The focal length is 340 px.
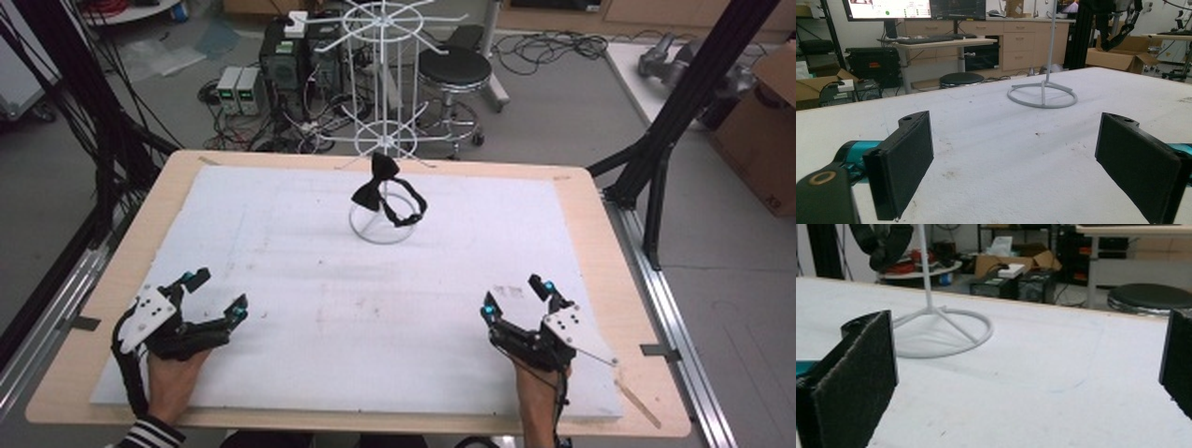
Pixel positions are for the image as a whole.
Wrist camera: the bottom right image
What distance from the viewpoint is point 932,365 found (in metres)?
0.328

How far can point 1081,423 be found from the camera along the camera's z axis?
244 millimetres

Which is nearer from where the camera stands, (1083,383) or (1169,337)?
(1169,337)

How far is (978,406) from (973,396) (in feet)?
0.045

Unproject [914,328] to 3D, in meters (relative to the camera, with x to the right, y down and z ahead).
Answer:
(-0.097, -0.010, 0.413)

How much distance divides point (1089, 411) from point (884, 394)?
199 millimetres

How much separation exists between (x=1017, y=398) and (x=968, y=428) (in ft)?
0.166

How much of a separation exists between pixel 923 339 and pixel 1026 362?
0.126 metres

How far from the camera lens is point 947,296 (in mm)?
518

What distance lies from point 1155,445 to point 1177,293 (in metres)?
1.240

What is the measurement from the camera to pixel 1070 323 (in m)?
0.416

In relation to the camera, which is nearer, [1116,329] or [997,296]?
[1116,329]

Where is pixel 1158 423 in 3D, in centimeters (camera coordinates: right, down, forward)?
(11.6, 6.1, 24.2)

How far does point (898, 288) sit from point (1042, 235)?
114.36 inches

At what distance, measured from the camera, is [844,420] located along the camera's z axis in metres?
0.071

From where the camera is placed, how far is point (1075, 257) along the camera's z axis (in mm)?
3011

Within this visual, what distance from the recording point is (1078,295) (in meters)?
2.729

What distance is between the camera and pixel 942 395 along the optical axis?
28.1cm

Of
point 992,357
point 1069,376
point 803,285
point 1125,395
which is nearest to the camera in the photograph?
point 1125,395

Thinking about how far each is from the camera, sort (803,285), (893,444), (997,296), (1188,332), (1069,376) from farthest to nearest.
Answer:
1. (997,296)
2. (803,285)
3. (1069,376)
4. (893,444)
5. (1188,332)

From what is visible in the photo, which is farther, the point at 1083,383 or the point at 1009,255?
the point at 1009,255

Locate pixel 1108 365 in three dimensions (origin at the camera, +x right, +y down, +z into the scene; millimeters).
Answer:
(107, 28, 320)

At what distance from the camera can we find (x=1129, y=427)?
239mm
